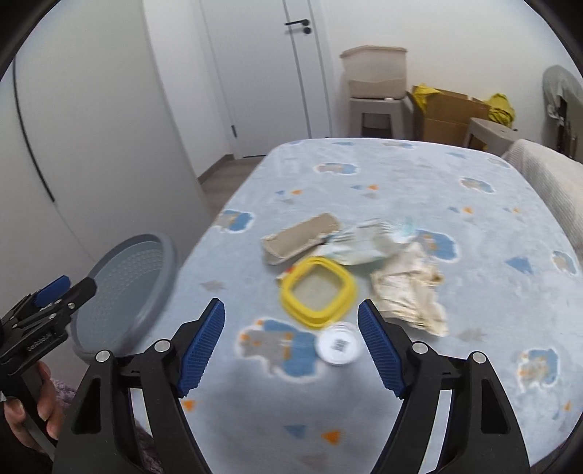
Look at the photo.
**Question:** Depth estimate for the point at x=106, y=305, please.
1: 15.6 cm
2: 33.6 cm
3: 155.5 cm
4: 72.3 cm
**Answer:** 2

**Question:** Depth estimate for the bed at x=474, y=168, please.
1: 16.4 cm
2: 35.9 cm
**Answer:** 2

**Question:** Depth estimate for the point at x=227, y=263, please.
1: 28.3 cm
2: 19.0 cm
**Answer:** 1

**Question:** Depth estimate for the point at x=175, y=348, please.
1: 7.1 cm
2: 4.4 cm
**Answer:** 1

